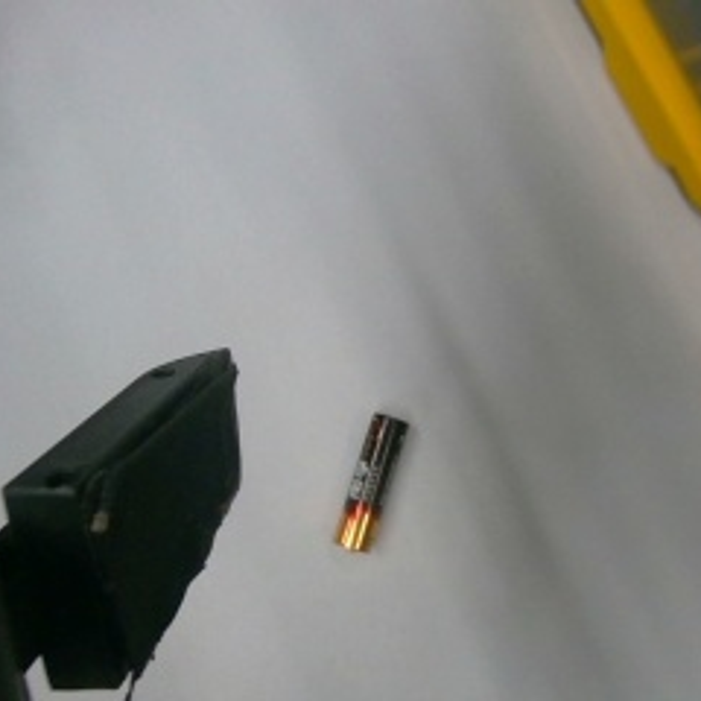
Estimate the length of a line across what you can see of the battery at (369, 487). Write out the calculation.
Real size ≈ 5.1 cm
Opposite edges: (350, 550), (391, 416)
Size in pixels = √((391 - 350)² + (550 - 416)²) = 140 px
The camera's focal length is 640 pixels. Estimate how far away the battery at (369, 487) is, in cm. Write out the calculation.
Depth = focal length · real size / size in pixels = 640 · 5.1 / 140 = 23.3 cm
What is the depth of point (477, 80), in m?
0.28
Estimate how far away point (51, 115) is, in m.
0.26
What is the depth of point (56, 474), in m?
0.06
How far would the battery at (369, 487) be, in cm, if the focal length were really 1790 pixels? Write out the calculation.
Depth = focal length · real size / size in pixels = 1790 · 5.1 / 140 = 65.2 cm
